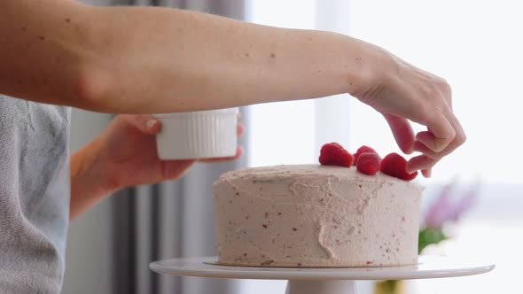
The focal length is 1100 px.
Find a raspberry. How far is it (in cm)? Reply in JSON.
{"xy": [396, 166], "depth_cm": 97.1}
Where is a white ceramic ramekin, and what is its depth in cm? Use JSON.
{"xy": [198, 135], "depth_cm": 103.8}
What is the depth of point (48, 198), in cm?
98.1
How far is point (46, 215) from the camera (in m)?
0.98
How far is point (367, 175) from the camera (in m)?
0.95
